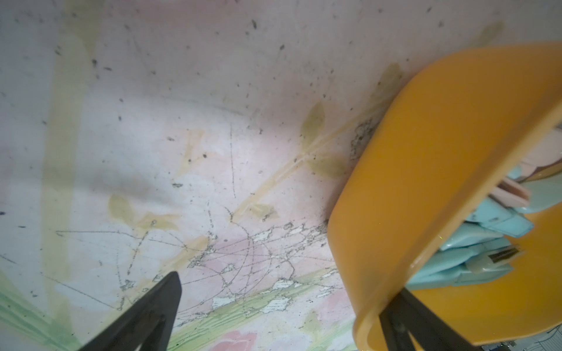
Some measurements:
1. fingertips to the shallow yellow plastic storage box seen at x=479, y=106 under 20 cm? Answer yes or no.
Yes.
